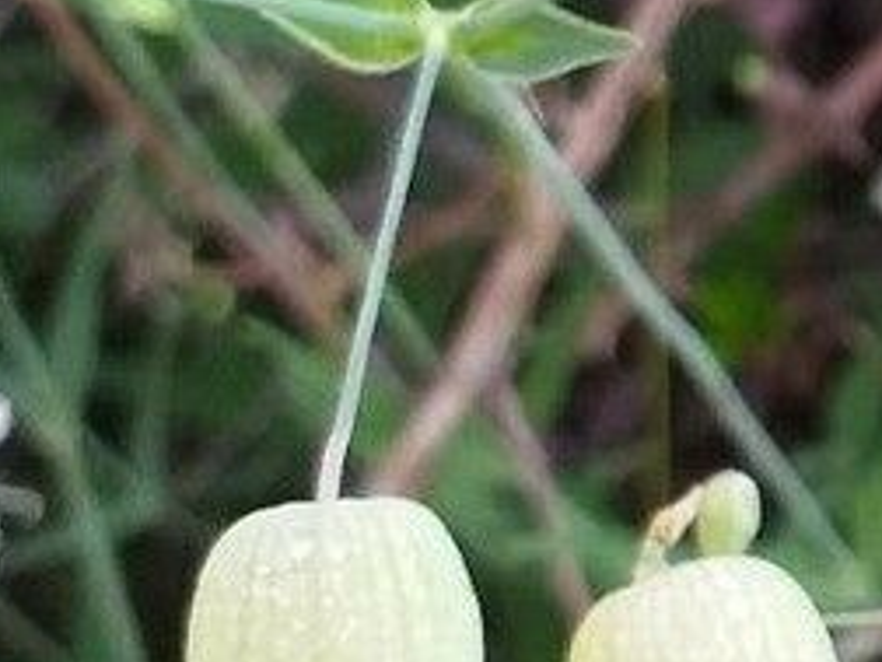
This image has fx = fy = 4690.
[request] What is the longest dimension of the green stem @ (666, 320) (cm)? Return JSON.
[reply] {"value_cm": 2.9}
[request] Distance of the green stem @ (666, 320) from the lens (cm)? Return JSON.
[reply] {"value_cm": 20.4}
